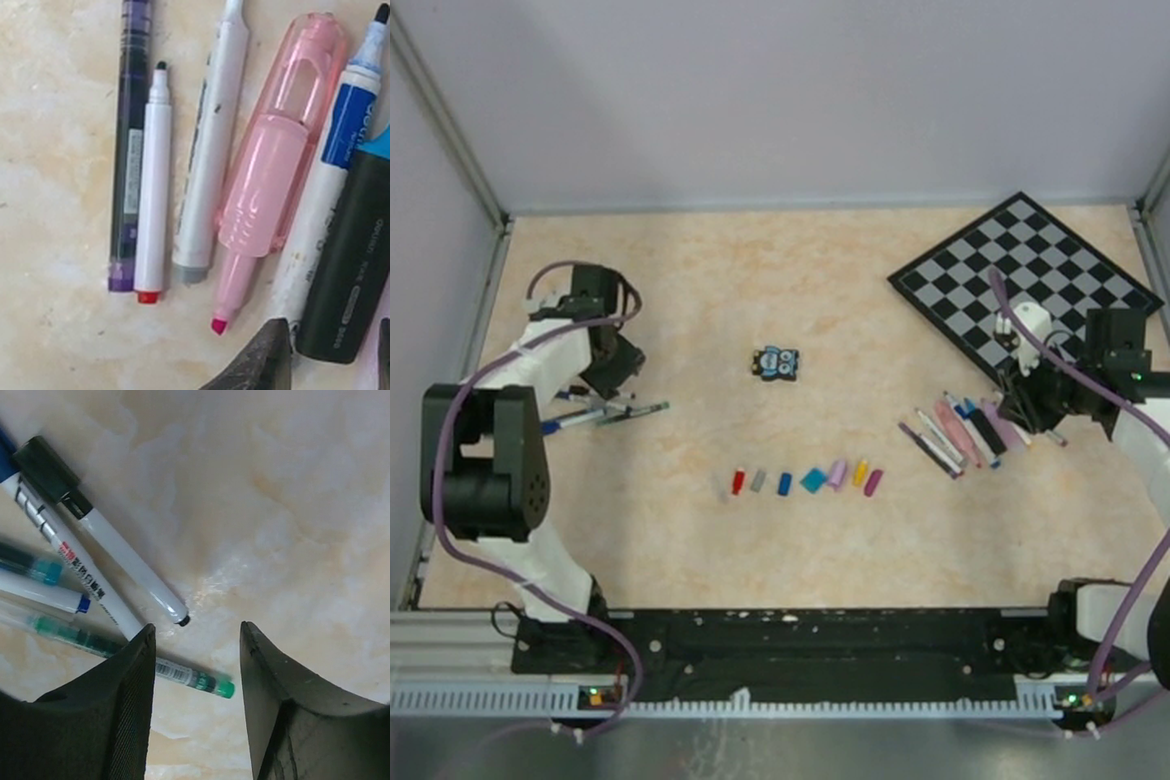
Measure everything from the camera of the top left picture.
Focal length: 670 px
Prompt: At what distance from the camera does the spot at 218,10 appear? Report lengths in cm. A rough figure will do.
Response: 25 centimetres

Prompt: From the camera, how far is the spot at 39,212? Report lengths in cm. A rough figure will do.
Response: 27 centimetres

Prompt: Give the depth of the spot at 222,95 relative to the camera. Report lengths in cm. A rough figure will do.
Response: 24 centimetres

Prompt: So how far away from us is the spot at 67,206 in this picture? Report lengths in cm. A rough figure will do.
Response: 26 centimetres

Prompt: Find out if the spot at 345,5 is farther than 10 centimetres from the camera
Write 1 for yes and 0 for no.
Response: 1

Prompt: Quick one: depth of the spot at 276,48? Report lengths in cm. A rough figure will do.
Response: 24 centimetres

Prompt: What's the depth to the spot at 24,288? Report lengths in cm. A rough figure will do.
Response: 27 centimetres

